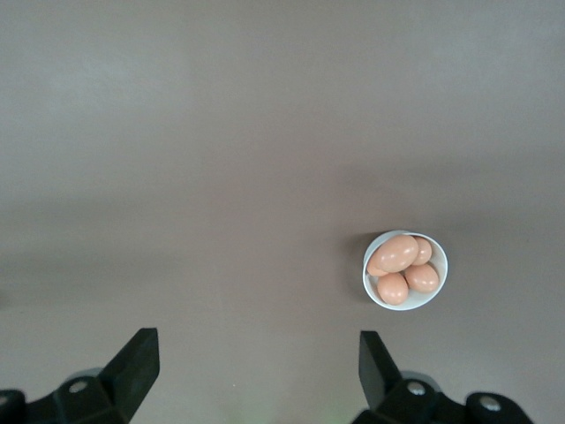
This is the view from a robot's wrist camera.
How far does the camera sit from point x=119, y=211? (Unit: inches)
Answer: 19.4 inches.
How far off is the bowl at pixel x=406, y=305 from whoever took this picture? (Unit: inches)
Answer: 19.7 inches.
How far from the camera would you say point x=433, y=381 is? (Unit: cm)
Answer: 58.4 centimetres.
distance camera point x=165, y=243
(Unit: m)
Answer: 0.507 metres.
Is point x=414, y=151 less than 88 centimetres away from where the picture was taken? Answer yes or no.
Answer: Yes.
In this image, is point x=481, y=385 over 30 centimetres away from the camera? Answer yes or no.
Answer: Yes.
